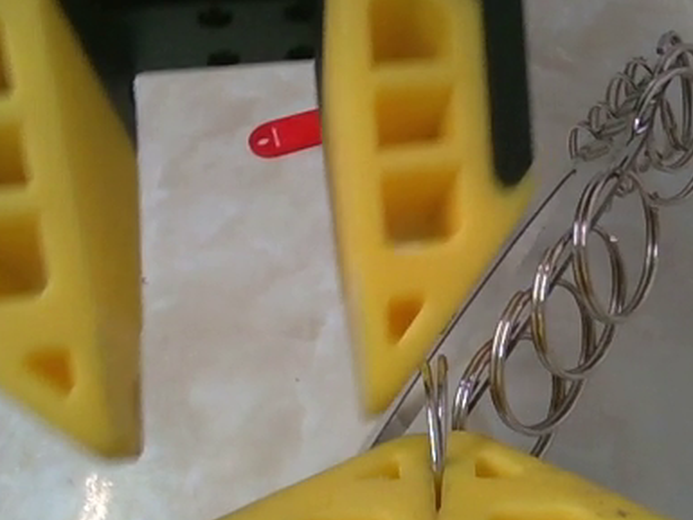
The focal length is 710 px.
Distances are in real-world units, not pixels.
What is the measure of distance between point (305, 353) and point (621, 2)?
24.4 cm

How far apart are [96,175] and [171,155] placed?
0.745 feet

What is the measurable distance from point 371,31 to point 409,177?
20 millimetres

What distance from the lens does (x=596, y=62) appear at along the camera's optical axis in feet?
1.034

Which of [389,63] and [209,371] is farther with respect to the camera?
[209,371]

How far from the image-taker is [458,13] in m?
0.089

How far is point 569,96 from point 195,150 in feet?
0.552

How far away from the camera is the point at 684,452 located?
20.0 centimetres

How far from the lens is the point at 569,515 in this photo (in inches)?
2.76

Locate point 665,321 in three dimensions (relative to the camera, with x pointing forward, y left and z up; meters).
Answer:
(0.227, -0.106, -0.021)

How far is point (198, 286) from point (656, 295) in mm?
164

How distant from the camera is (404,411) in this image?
225 mm

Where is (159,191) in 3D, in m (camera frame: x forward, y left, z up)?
(0.308, 0.078, 0.029)

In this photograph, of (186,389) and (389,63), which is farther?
(186,389)

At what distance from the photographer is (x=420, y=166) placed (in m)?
0.090

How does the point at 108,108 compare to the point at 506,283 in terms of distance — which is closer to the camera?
the point at 108,108

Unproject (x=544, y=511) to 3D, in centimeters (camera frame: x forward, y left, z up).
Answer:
(7.1, -2.0, -2.5)

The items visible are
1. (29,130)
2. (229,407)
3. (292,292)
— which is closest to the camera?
(29,130)

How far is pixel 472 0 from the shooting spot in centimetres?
8.9

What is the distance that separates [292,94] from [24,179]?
0.816 ft

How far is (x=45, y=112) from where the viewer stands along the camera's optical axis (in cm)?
8.7

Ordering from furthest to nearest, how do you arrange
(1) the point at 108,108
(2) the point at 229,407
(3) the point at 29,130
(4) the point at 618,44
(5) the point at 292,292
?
(4) the point at 618,44, (5) the point at 292,292, (2) the point at 229,407, (1) the point at 108,108, (3) the point at 29,130

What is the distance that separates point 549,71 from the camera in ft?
1.037
